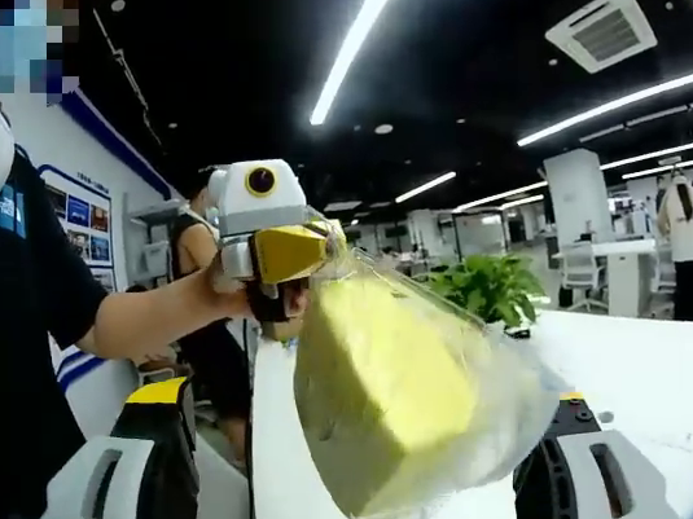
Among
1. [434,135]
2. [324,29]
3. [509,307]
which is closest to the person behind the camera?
[509,307]

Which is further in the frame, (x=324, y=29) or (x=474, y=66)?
(x=474, y=66)

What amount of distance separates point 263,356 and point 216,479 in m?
0.84

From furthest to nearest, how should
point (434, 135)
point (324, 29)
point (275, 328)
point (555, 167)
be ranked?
point (555, 167) → point (434, 135) → point (324, 29) → point (275, 328)

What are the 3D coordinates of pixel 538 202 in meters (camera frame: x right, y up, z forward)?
(3.772, 1.146, 4.368)

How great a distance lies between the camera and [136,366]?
1.40 meters

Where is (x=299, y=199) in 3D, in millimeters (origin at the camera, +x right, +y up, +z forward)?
(-40, 51, 226)

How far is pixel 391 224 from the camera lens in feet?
17.43

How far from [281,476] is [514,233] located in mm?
5580

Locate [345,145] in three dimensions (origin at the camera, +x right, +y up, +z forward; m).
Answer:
(-0.025, 1.604, 3.623)

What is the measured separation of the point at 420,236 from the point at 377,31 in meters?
3.96

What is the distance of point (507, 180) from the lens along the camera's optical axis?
15.433 feet

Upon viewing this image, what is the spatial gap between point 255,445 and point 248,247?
53.3 centimetres

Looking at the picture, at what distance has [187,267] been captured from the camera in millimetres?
1033

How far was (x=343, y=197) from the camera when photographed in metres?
5.19

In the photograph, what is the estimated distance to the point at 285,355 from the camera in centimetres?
108.6

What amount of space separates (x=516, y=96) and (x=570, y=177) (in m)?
2.40

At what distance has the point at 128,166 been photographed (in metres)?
1.91

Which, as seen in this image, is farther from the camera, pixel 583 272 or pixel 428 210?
pixel 428 210

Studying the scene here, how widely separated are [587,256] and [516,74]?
2176 millimetres

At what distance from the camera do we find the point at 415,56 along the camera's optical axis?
1987 millimetres

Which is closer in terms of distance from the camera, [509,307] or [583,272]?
[509,307]

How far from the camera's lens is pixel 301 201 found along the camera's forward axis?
0.744 ft
